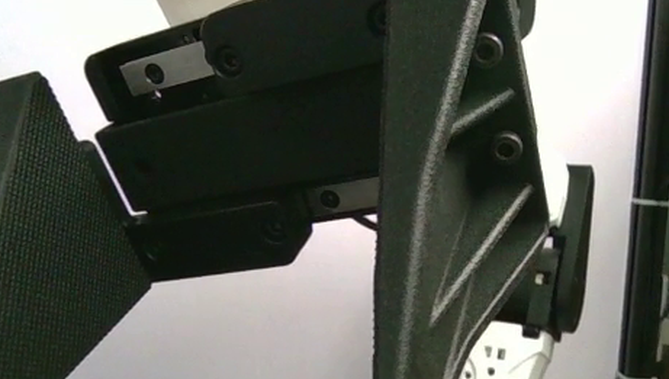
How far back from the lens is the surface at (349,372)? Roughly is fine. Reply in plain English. The camera is 0.73 m from the surface at (349,372).
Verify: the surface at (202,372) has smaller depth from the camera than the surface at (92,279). no
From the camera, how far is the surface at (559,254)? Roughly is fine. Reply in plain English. Its depth is about 0.46 m.
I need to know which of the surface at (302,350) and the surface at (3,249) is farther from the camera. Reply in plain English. the surface at (302,350)
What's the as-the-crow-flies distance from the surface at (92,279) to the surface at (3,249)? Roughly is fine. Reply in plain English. Just about 0.03 m.
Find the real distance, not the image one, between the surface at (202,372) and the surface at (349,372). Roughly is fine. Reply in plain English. approx 0.17 m
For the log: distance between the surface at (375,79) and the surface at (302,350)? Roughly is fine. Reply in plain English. Around 0.62 m.
